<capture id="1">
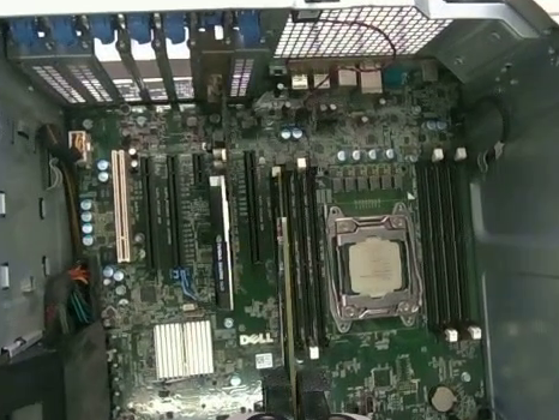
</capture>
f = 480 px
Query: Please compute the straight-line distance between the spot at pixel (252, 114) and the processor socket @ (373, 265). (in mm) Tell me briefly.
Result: About 158 mm apart.
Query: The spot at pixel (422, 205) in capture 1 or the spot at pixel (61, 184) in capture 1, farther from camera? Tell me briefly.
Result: Looks like the spot at pixel (422, 205) in capture 1.
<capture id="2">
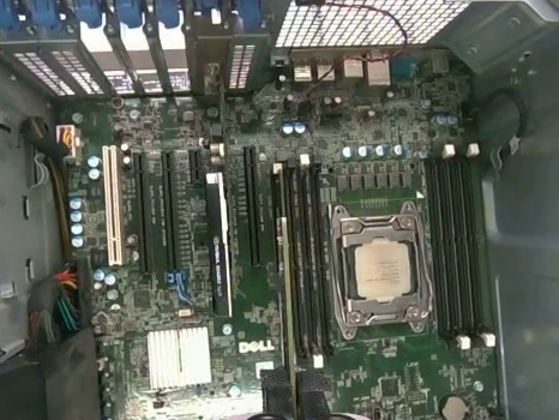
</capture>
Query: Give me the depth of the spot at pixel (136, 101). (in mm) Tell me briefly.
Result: Close to 354 mm.
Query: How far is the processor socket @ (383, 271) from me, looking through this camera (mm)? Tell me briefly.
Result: Close to 368 mm.
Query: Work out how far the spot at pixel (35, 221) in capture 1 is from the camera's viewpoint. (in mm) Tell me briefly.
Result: Roughly 294 mm from the viewpoint.
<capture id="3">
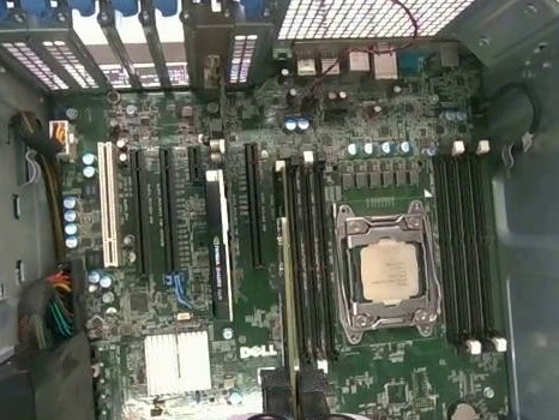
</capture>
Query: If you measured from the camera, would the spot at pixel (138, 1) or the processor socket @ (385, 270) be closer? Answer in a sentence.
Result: The spot at pixel (138, 1) is nearer.
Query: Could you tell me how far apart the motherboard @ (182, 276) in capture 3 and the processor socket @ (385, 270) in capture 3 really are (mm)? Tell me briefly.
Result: ~148 mm
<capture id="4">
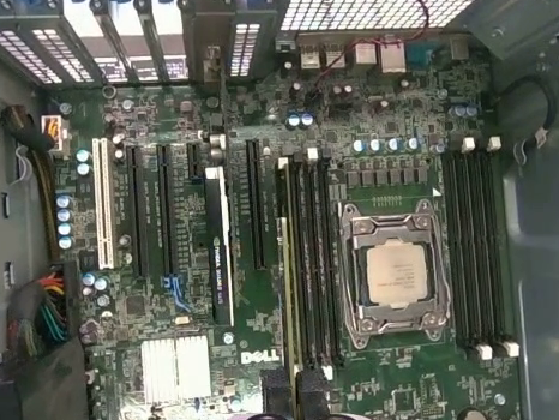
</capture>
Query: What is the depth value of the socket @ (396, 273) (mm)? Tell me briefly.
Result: Around 338 mm.
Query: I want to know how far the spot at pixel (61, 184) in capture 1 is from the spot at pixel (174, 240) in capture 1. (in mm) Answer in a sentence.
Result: I get 93 mm.
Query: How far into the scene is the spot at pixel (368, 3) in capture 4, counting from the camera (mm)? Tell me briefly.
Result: Estimated at 274 mm.
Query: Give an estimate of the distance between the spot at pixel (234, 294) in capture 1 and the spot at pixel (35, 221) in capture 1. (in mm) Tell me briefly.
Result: approx 158 mm
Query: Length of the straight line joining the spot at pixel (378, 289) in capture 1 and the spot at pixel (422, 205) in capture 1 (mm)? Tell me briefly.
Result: approx 81 mm
